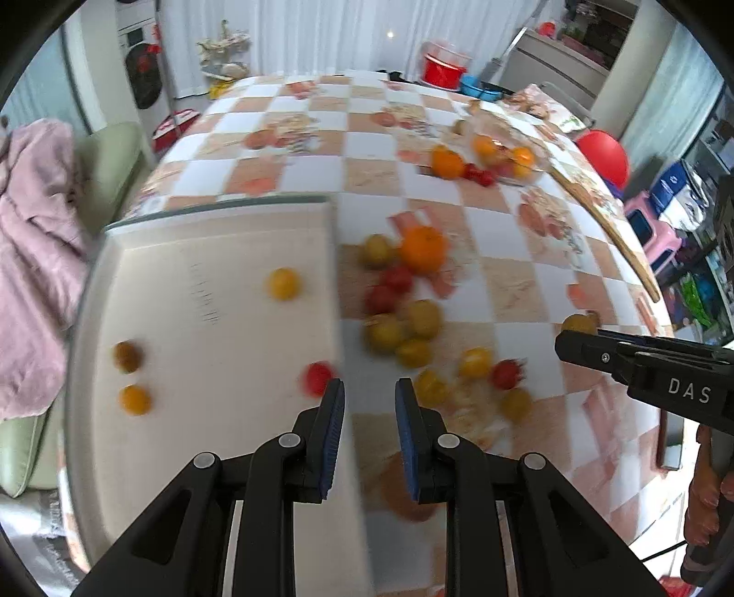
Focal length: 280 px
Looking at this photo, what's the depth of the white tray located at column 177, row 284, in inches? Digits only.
7.3

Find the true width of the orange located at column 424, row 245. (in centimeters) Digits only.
3.4

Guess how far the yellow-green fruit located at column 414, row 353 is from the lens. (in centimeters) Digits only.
17.8

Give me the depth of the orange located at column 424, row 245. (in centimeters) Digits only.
20.2

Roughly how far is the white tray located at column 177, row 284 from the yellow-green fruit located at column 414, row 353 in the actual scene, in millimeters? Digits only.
186

